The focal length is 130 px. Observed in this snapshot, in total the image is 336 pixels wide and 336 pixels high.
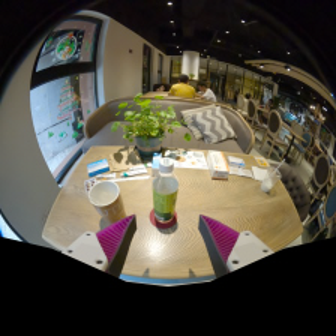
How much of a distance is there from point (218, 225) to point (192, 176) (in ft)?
1.500

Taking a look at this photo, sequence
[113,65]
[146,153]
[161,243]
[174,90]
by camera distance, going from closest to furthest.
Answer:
1. [161,243]
2. [146,153]
3. [113,65]
4. [174,90]

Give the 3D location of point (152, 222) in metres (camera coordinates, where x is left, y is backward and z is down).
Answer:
(0.052, -0.385, 0.175)

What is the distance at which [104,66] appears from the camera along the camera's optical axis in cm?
121.1

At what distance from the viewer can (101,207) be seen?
277 mm

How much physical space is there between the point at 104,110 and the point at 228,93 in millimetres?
5502

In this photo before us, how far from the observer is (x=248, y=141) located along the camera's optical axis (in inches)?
44.26

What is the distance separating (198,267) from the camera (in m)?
0.272

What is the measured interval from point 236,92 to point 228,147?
5291mm

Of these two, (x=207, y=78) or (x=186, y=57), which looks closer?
(x=186, y=57)

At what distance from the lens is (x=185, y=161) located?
64.5 cm

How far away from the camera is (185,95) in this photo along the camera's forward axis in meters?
2.021

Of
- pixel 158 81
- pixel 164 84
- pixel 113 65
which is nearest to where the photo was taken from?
pixel 113 65

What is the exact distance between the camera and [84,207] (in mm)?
394

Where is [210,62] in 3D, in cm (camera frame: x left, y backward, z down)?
(-178.2, -395.2, -446.4)

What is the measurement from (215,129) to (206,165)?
0.806m

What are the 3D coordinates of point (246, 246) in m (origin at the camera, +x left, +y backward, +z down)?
(-0.058, -0.070, 0.059)

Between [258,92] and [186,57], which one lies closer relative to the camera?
[186,57]

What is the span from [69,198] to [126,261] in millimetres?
347

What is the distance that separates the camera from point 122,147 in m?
0.720

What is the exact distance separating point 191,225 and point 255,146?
117.27 inches

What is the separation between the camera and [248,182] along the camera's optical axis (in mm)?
546

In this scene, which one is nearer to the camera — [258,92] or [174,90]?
[174,90]
